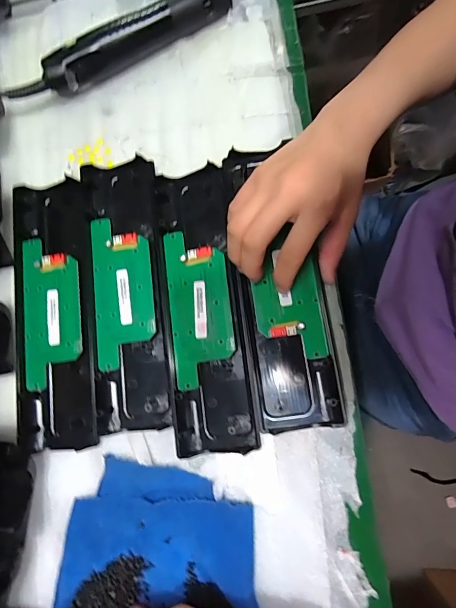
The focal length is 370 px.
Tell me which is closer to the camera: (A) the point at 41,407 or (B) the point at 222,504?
(B) the point at 222,504

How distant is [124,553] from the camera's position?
0.997ft

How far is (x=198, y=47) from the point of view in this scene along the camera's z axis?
0.371 meters

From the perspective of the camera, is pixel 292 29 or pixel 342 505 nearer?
pixel 342 505

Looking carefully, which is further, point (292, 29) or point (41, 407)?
point (292, 29)

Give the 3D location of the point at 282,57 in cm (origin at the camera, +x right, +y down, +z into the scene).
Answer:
(5.4, -24.5, 37.0)

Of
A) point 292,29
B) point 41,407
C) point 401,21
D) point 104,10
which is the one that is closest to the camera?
point 41,407

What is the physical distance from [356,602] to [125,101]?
0.490m

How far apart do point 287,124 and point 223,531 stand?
1.190 feet

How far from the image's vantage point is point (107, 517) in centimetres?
30.8

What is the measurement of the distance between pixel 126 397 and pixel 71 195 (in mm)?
200

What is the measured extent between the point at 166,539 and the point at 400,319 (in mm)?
320

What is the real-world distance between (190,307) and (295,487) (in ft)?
0.560

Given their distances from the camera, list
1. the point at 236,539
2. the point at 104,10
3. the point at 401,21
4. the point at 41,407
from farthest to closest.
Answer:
the point at 401,21
the point at 104,10
the point at 41,407
the point at 236,539

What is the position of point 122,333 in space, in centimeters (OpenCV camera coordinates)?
(-9.4, 2.6, 33.0)

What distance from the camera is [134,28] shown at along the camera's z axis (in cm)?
36.0

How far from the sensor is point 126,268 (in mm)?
340

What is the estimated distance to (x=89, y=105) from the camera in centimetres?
38.4

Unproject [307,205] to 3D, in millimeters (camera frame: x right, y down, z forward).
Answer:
(56, -70, 264)

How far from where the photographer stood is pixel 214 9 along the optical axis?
36.3cm

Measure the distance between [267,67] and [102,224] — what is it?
0.736 feet

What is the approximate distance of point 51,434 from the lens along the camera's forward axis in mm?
325

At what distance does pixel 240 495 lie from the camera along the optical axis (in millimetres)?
304
